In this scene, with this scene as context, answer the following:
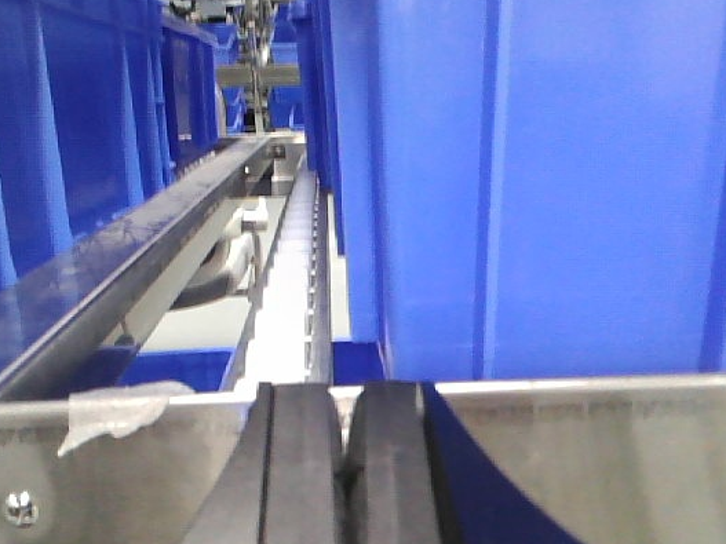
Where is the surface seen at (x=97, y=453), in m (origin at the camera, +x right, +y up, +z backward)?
(-0.069, -0.047, -0.177)

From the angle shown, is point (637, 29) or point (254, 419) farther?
point (637, 29)

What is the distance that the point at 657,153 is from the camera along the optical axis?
0.603 feet

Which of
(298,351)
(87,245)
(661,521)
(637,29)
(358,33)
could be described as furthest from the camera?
(87,245)

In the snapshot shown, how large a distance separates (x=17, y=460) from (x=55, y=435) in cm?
1.3

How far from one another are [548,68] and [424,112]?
0.033m

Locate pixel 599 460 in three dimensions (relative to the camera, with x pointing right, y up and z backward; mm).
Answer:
(64, -51, -189)

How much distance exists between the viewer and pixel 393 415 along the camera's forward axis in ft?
0.325

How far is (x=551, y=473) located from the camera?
0.187 metres

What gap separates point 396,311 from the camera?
0.664 ft

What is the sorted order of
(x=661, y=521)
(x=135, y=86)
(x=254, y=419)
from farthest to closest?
(x=135, y=86)
(x=661, y=521)
(x=254, y=419)

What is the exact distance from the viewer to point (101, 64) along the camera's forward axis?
412 mm

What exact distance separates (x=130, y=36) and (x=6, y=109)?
0.204 meters

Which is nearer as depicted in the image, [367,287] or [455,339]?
[455,339]

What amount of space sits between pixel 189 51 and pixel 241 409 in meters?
0.666

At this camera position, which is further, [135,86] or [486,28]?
[135,86]

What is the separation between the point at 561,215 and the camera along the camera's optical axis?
0.188m

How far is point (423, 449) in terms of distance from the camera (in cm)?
9.3

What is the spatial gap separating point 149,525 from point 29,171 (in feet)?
0.633

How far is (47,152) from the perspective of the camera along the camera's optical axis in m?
0.321

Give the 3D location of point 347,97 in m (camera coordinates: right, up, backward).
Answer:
(-0.006, 0.065, -0.251)

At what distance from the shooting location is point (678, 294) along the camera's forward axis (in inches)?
7.80
